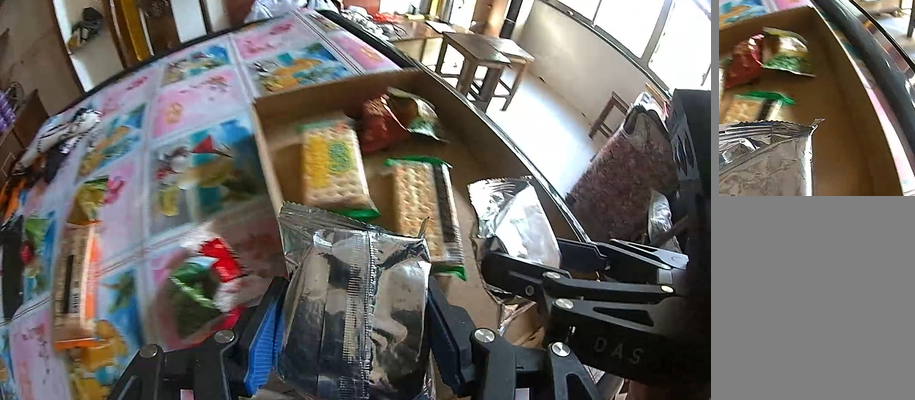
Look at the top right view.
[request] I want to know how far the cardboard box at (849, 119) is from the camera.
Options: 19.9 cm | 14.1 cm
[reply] 19.9 cm
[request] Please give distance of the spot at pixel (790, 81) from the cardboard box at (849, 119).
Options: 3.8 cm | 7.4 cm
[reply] 7.4 cm
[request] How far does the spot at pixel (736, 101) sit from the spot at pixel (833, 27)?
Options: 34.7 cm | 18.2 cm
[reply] 18.2 cm
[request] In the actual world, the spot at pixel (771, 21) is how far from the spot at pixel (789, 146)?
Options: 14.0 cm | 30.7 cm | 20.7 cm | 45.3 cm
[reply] 20.7 cm
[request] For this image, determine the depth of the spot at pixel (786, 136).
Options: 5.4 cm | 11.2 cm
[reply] 11.2 cm
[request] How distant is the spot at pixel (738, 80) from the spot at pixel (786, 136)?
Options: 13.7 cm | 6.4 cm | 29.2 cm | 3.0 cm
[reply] 13.7 cm
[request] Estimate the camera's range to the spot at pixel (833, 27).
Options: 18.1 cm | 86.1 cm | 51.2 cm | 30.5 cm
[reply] 30.5 cm
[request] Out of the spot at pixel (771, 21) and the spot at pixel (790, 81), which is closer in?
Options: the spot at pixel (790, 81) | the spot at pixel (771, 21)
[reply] the spot at pixel (790, 81)
